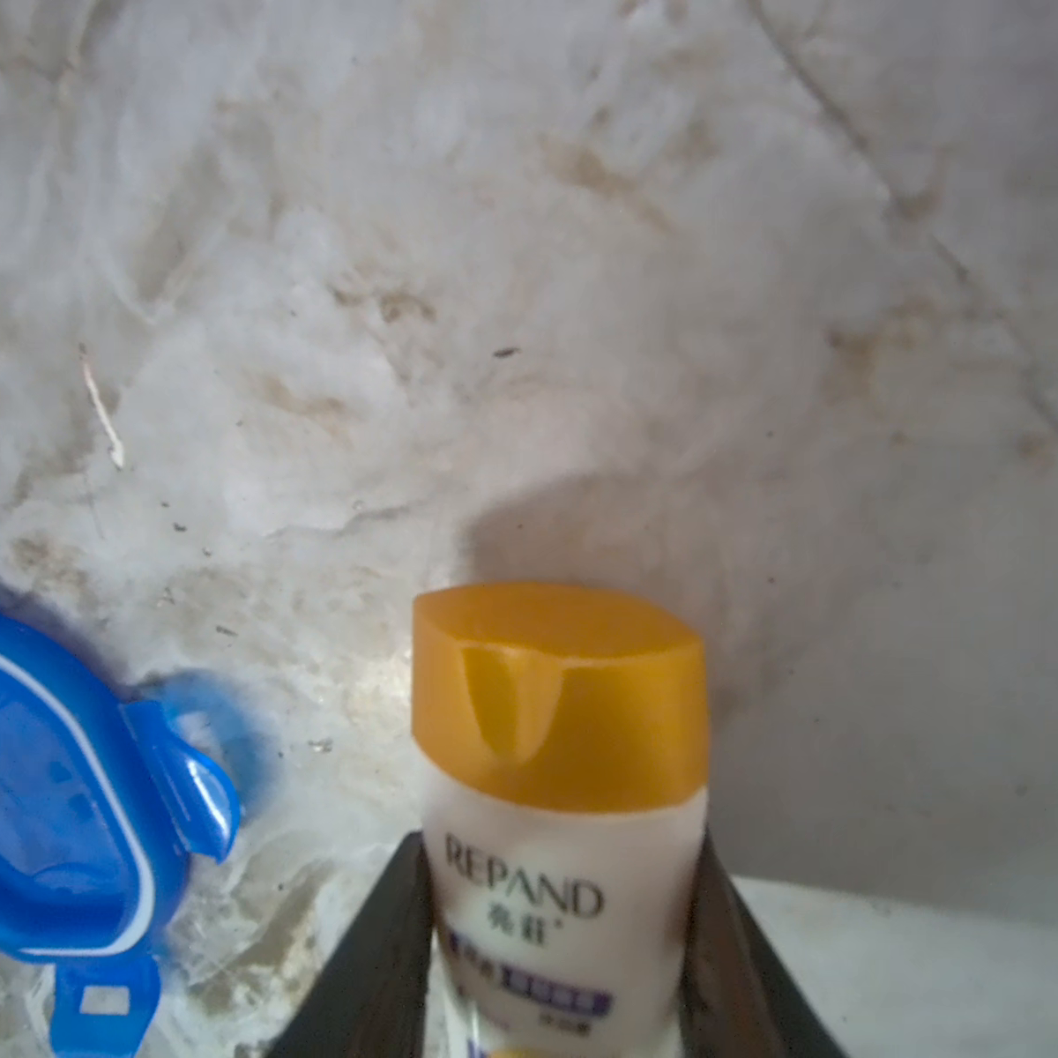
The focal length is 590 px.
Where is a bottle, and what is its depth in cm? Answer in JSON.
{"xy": [532, 890], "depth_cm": 6.8}
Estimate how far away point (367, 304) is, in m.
0.085
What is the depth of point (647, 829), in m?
0.068
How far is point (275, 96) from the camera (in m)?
0.080
